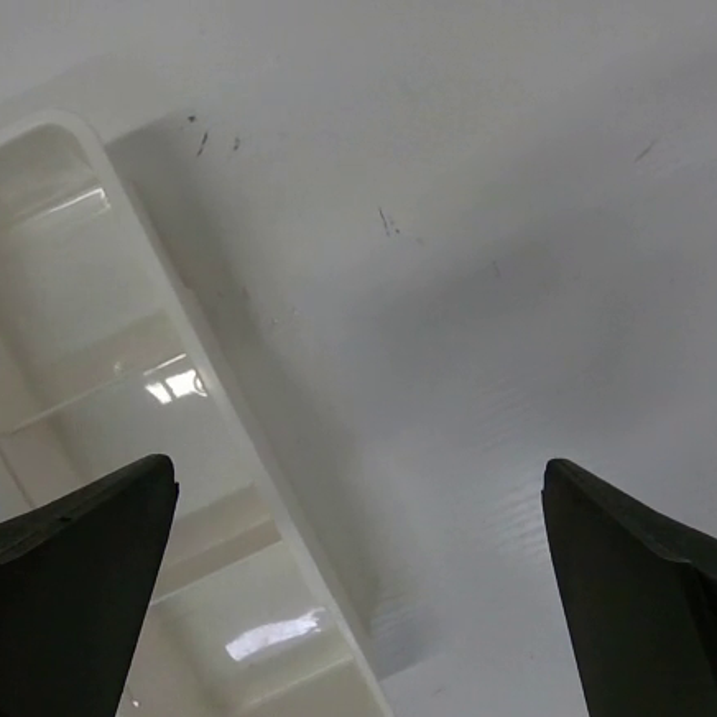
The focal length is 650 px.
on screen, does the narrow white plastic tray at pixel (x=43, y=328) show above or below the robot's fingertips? above
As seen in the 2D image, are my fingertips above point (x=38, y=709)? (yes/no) yes
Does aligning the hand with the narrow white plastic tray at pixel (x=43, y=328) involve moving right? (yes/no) no
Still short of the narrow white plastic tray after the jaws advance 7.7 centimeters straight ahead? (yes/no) yes
